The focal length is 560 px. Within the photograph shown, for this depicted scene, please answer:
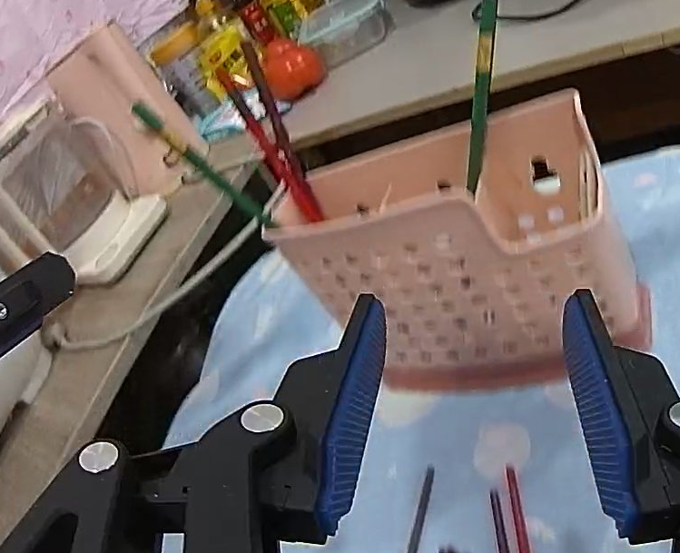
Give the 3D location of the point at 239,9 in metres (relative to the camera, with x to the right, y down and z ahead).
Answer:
(-0.205, -0.474, 0.946)

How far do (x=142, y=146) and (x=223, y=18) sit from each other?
33.4 cm

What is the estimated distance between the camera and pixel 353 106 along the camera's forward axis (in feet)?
2.286

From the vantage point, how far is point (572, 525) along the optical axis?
9.82 inches

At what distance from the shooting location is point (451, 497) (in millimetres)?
304

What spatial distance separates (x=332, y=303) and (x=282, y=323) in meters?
0.148

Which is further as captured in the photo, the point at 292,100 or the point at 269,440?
the point at 292,100

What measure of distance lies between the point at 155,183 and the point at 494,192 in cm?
55.5

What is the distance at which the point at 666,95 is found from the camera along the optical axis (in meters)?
0.588

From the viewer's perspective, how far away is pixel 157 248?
2.113ft

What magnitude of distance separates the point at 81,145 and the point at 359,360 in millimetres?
676

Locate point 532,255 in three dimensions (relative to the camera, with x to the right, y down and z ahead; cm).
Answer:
(9.1, -0.9, 25.7)

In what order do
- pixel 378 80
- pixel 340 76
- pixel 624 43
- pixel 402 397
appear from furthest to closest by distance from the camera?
pixel 340 76, pixel 378 80, pixel 624 43, pixel 402 397

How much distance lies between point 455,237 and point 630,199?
0.170 m

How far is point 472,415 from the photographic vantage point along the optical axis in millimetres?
333

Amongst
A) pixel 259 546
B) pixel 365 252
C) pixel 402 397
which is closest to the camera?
pixel 259 546

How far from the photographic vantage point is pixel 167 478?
8.2cm

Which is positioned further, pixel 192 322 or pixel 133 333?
pixel 192 322

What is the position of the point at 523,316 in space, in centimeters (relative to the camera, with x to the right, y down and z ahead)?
(9.7, 2.3, 29.0)

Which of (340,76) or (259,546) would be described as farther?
(340,76)

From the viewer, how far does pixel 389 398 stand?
15.05 inches

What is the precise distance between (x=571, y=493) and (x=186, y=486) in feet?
0.793

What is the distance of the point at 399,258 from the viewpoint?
0.286 meters
